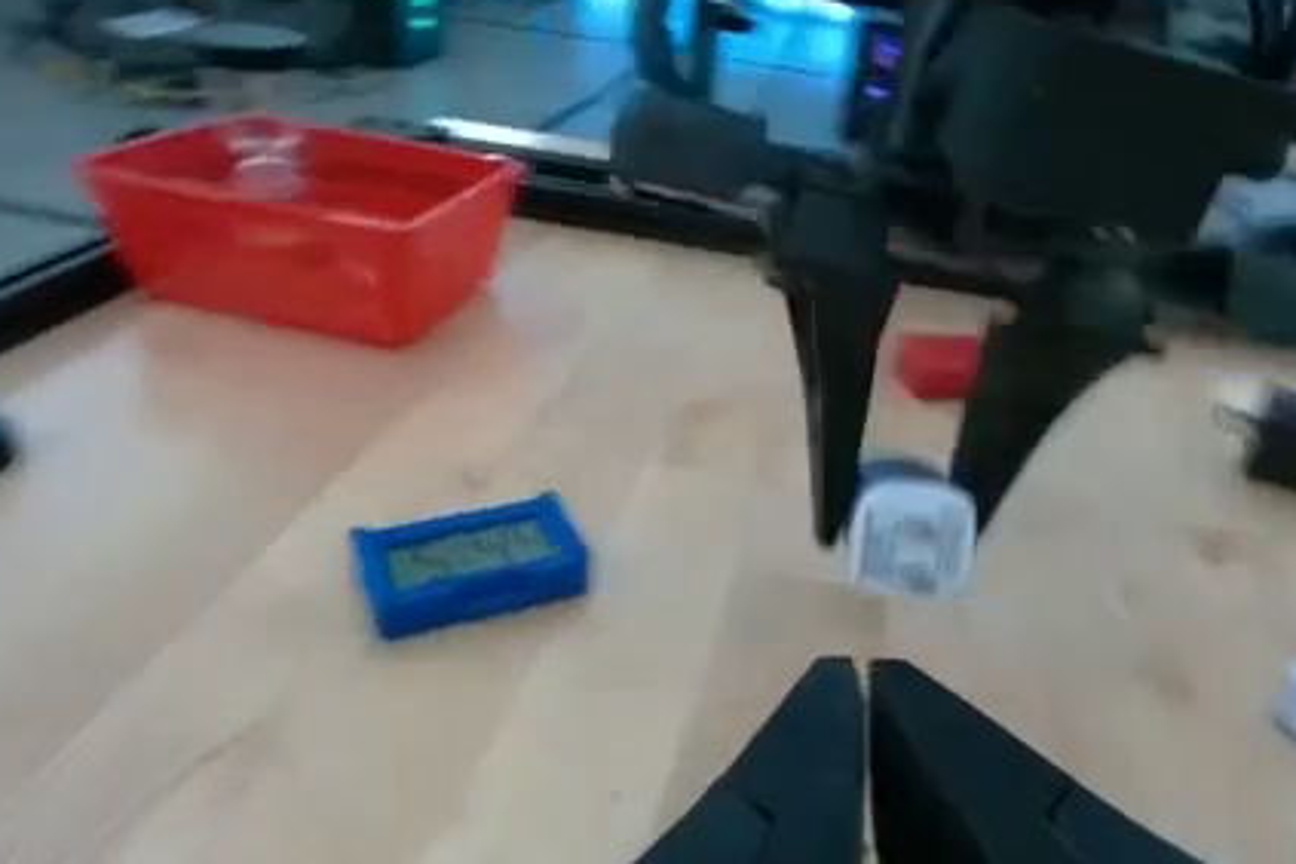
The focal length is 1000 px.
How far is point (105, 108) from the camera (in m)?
3.21
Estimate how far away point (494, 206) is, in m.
0.45
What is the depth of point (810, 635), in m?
0.29
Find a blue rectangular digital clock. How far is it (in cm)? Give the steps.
Pixel: (461, 568)
Opposite edges: (362, 586), (577, 536)
Apparent span = sqrt((577 - 362)^2 + (586 - 536)^2) = 221 px
Actual span ≈ 6.2 cm
Distance from the camera = focal length * actual span / apparent span = 1000 * 6.2 / 221 = 28.1 cm
